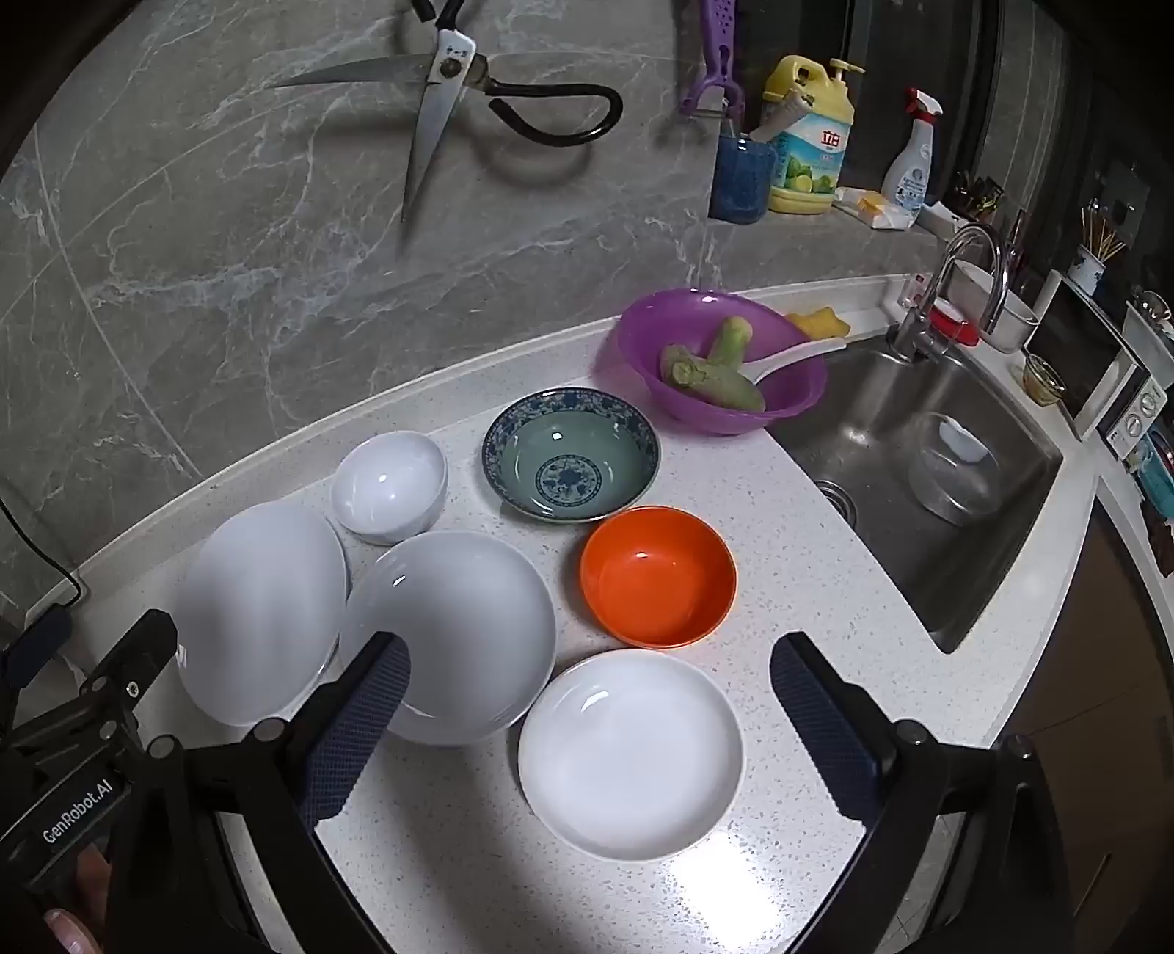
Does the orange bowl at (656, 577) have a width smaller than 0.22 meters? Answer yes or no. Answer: yes
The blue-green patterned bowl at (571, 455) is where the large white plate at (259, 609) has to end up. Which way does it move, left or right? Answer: right
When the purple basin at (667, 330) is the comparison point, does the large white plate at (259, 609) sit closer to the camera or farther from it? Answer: closer
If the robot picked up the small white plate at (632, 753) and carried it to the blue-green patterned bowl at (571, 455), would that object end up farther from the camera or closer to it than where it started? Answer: farther
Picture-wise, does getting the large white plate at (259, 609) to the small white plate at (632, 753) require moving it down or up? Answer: down
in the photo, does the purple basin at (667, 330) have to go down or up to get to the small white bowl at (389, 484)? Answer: down
